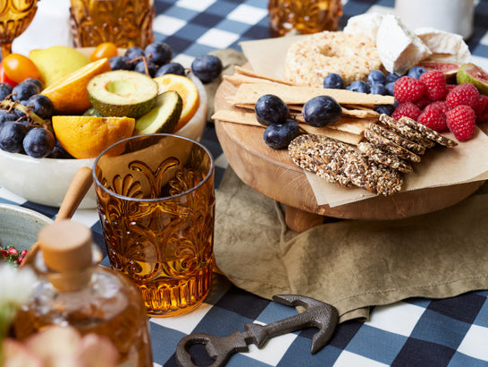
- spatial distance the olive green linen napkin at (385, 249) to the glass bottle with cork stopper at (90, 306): 33.8 cm
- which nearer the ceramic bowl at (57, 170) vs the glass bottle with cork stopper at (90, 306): the glass bottle with cork stopper
